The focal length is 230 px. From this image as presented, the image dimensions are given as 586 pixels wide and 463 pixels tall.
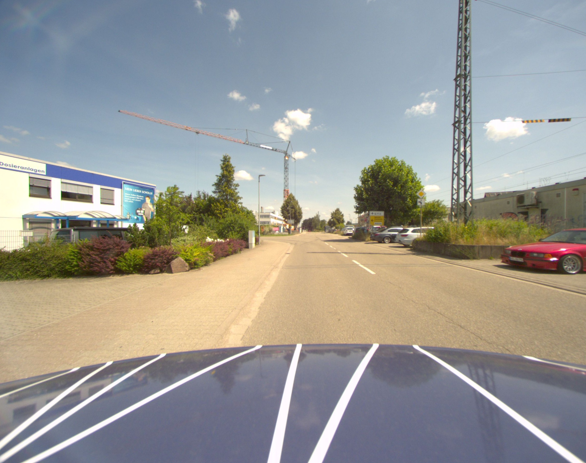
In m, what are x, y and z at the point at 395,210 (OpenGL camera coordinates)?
(10.73, 2.16, -23.32)

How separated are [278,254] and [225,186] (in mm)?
11498

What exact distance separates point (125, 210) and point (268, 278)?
64.3 feet

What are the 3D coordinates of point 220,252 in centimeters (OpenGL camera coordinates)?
(-368, -108, -1169)

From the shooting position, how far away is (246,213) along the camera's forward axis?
79.7 feet

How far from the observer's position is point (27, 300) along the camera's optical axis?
19.7 ft

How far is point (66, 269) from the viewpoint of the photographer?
7.92 m

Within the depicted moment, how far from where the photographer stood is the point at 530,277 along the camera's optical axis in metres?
6.59

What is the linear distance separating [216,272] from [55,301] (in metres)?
4.21

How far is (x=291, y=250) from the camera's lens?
16935 millimetres

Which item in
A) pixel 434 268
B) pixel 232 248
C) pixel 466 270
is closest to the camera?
pixel 466 270

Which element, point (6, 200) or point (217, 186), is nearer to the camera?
point (6, 200)

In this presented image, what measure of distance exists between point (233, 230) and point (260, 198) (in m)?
4.67

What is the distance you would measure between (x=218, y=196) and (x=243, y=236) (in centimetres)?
632

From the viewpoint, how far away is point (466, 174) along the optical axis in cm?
1146

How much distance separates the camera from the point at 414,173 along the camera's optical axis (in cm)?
2321

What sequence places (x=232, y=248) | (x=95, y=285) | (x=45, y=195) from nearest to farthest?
(x=95, y=285)
(x=232, y=248)
(x=45, y=195)

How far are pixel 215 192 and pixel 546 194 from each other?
78.2 feet

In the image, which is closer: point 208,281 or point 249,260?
point 208,281

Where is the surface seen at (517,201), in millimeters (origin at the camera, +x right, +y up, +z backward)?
(13397, 1802, -13061)

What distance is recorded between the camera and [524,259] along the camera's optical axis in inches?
270

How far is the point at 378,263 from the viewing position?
10.2 m
